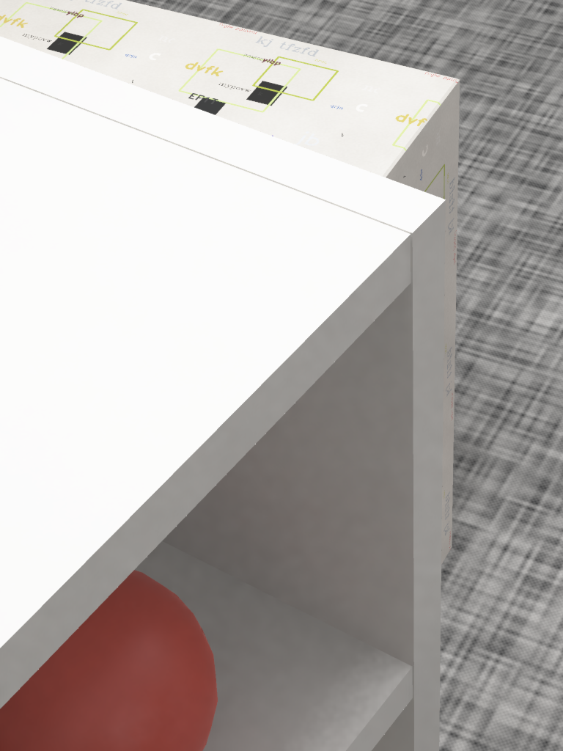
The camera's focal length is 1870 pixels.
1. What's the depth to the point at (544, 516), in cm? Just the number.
77.5
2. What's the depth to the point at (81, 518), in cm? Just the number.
35.3
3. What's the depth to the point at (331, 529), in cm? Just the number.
49.7
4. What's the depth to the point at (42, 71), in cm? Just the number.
46.5
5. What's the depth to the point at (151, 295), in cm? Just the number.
40.0
